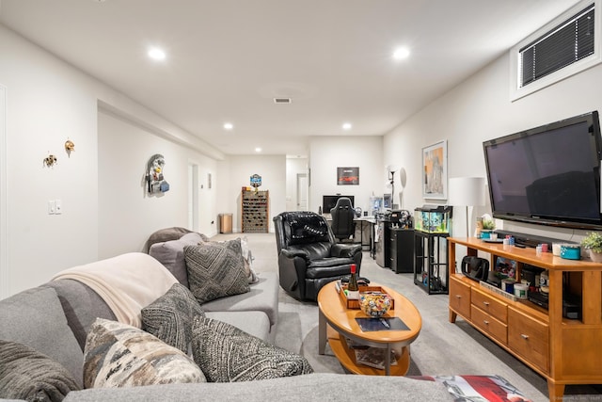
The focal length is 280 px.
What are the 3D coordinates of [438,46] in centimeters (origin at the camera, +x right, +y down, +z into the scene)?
(127, -142, 257)

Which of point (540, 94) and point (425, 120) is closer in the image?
point (540, 94)

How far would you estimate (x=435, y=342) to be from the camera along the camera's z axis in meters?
2.34

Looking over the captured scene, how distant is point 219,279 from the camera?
2094 mm

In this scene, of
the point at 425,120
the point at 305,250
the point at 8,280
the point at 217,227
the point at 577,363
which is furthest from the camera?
the point at 217,227

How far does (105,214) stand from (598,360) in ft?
16.0

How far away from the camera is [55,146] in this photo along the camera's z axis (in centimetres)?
268

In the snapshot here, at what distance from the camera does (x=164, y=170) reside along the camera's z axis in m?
5.36

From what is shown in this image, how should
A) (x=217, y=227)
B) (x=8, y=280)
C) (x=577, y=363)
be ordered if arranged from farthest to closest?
(x=217, y=227) > (x=8, y=280) > (x=577, y=363)

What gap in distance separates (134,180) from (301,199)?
6815 mm

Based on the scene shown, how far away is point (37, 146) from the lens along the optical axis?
2484 millimetres

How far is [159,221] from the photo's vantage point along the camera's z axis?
16.8 ft

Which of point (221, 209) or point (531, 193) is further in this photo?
point (221, 209)

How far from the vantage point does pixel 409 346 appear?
217 centimetres

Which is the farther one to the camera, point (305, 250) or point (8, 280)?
point (305, 250)

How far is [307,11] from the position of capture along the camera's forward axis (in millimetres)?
2078

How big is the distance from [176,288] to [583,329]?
2.38 metres

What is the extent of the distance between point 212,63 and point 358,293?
2664mm

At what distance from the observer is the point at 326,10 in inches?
81.2

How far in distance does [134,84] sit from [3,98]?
1433 mm

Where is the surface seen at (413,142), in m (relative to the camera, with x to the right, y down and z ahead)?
(1.94, -1.00, 4.79)

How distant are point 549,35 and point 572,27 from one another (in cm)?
18

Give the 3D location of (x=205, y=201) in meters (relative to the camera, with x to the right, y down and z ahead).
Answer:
(-2.70, 0.00, 7.86)
